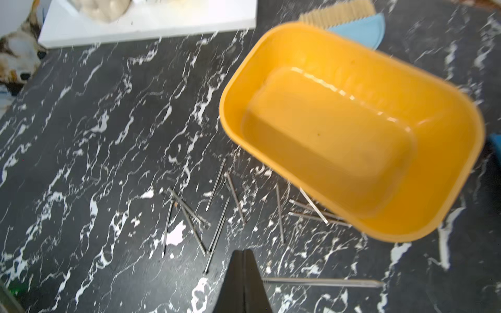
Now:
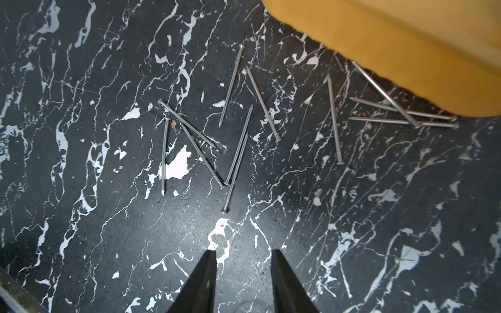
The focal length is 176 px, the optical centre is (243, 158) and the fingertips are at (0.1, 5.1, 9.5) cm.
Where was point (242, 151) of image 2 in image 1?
[220, 229]
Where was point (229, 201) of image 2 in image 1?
[209, 265]
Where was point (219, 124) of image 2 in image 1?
[206, 208]
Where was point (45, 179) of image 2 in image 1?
[75, 237]
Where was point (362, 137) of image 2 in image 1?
[297, 226]
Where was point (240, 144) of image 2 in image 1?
[219, 224]
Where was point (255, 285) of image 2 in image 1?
out of view
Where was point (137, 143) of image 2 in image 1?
[148, 215]
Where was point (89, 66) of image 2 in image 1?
[122, 158]
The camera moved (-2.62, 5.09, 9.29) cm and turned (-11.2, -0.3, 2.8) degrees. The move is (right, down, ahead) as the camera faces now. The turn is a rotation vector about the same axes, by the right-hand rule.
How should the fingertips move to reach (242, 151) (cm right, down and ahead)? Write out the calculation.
Same point in image 1: (220, 229)
Lens distortion: small, but non-square pixels can throw off triangulation
Estimated depth ≈ 16.8 cm
Right of the camera = (x - centre x) · depth / focal length = (242 - 243) · 16.8 / 176 = -0.1 cm
Down from the camera = (y - centre y) · depth / focal length = (151 - 158) · 16.8 / 176 = -0.7 cm
From the fingertips = (right, down, depth) - fingertips = (-0.1, -0.7, 16.8) - (0.1, 5.1, 9.5) = (-0.2, -5.8, 7.3) cm
If I closed now, would that point be between the fingertips? no
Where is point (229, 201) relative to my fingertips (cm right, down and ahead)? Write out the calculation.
Same point in image 1: (209, 265)
Lens distortion: small, but non-square pixels can throw off triangulation
Estimated depth ≈ 17.0 cm
Right of the camera ≈ -1.3 cm
Down from the camera ≈ 3.9 cm
From the fingertips = (right, down, depth) - fingertips = (-1.3, 3.9, 17.0) - (0.1, 5.1, 9.5) = (-1.4, -1.2, 7.5) cm
If I closed now, would that point be between the fingertips? no
